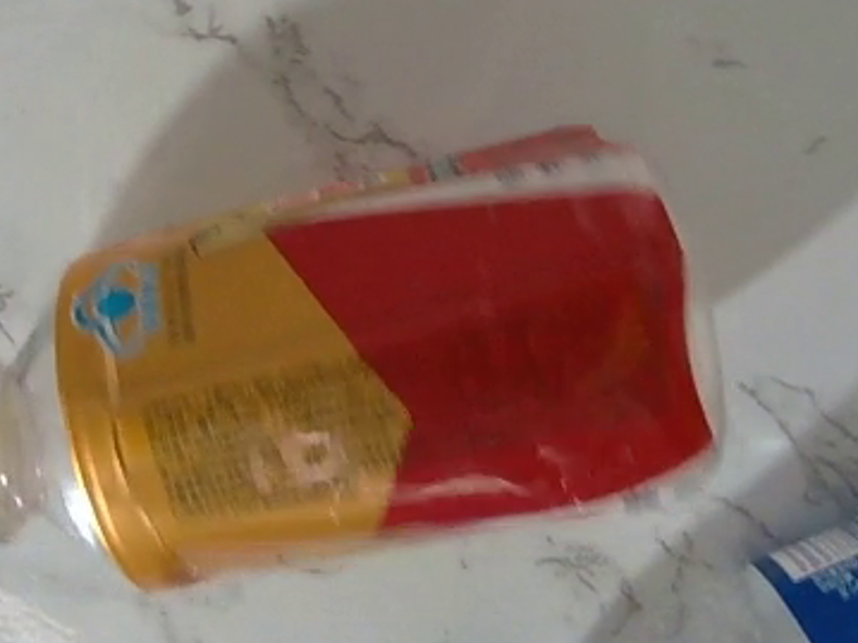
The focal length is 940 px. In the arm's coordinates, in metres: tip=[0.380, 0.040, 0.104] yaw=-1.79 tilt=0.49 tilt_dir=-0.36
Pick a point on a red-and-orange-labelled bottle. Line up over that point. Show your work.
Red-and-orange-labelled bottle: at (397, 359)
Where the gripper would land: (388, 452)
Error right in the picture ≈ 0.002 m
Error up in the picture ≈ 0.012 m
Picture right, in the arm's axes = (cos(yaw), sin(yaw)) = (cos(-1.79), sin(-1.79)) = (-0.217, -0.976)
Picture up, in the arm's axes = (-sin(yaw), cos(yaw)) = (0.976, -0.217)
Move = error right · picture right + error up · picture up = 0.002 · (-0.217, -0.976) + 0.012 · (0.976, -0.217) = (0.011, -0.005) m
Target = tip + move = (0.380, 0.040) + (0.011, -0.005) = (0.391, 0.035) m
Length of the move = √(0.011² + (-0.005)²) = 0.012 m
Lined up already (within 0.02 m)? 0.012 < 0.02, so yes
